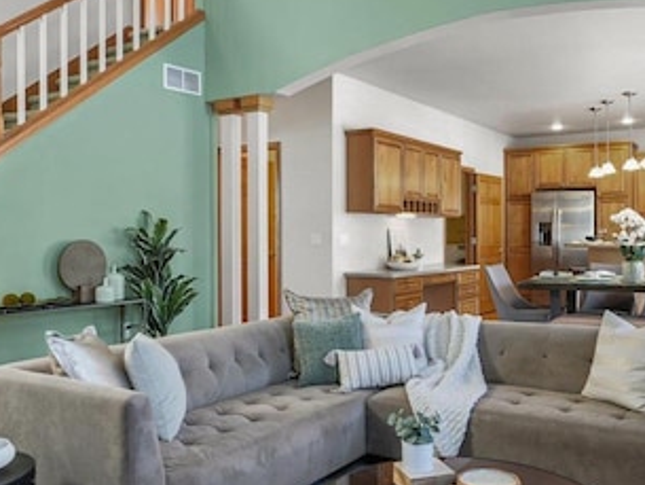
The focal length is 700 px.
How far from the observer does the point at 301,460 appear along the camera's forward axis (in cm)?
312

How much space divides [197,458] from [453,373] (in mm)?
1519

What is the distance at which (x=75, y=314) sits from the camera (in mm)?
5271

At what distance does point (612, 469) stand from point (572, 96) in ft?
19.4

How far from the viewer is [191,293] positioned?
18.7 ft

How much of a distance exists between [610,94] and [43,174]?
19.7ft

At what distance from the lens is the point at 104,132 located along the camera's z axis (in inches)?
211

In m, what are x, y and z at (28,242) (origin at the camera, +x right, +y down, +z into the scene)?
(-2.00, 0.00, 4.94)

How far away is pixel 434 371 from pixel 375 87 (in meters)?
4.36

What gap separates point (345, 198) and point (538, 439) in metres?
4.12

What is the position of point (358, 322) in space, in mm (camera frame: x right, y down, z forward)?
(208, 448, 3936)

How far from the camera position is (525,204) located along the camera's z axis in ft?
34.9

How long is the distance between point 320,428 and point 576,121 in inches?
303

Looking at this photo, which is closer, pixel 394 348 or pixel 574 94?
pixel 394 348

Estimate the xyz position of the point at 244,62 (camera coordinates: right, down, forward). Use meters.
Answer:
(-0.64, -1.50, 5.87)

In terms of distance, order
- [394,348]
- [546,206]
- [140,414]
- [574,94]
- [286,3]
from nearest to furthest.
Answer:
1. [140,414]
2. [394,348]
3. [286,3]
4. [574,94]
5. [546,206]

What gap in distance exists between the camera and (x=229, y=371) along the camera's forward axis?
364 cm

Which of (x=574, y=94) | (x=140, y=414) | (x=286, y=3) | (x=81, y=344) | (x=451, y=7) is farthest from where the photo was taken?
(x=574, y=94)

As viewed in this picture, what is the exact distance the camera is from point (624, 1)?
4.16 m

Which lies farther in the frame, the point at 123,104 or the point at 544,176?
the point at 544,176

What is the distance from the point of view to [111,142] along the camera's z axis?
5.40 metres

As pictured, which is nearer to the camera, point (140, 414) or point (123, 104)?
point (140, 414)

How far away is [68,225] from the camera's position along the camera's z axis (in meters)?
5.16
